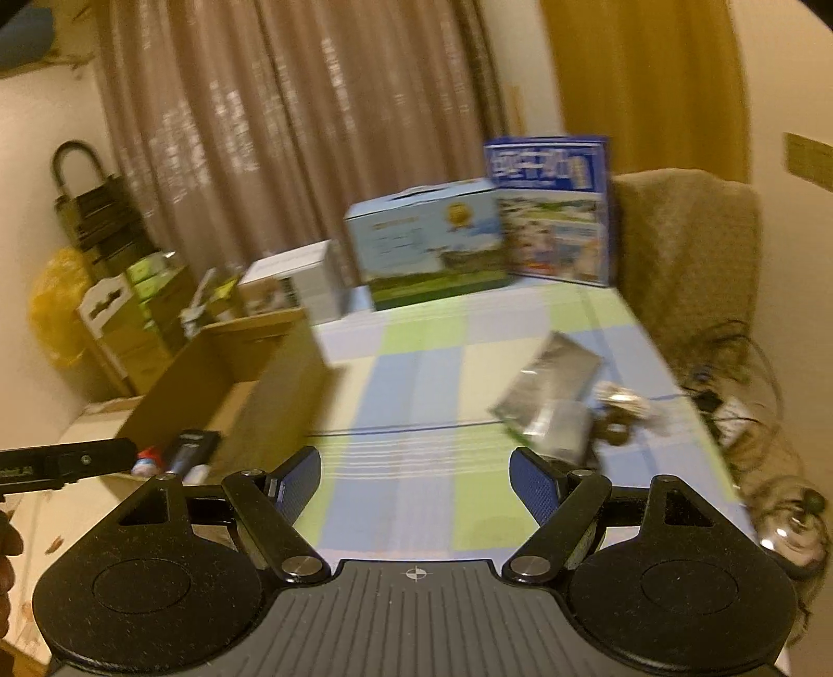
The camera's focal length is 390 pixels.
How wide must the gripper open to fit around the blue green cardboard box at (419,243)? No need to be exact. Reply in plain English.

Close to 271 millimeters.

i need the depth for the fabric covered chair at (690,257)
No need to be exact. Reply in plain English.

It's 685 millimeters away.

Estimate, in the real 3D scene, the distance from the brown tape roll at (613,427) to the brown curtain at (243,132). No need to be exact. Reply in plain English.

They're about 1741 millimeters apart.

